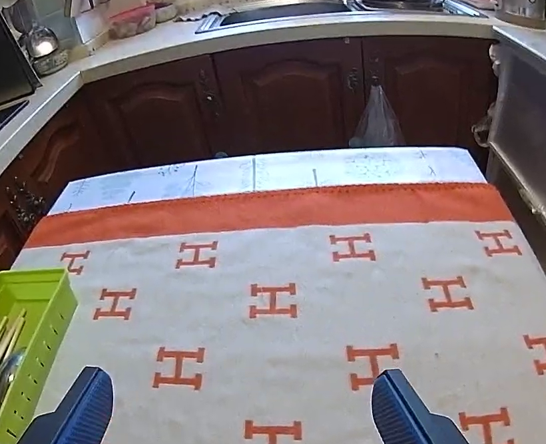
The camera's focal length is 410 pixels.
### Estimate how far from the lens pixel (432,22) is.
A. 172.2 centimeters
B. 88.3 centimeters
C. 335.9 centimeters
B.

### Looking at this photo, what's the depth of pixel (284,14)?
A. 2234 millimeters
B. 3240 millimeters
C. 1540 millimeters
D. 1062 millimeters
D.

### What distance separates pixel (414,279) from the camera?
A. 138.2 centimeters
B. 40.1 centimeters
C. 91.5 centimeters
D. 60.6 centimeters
B.

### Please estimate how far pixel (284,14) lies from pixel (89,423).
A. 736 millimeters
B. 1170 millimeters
B.

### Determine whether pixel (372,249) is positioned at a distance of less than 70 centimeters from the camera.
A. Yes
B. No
A.

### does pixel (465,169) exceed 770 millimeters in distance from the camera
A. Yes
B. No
B.

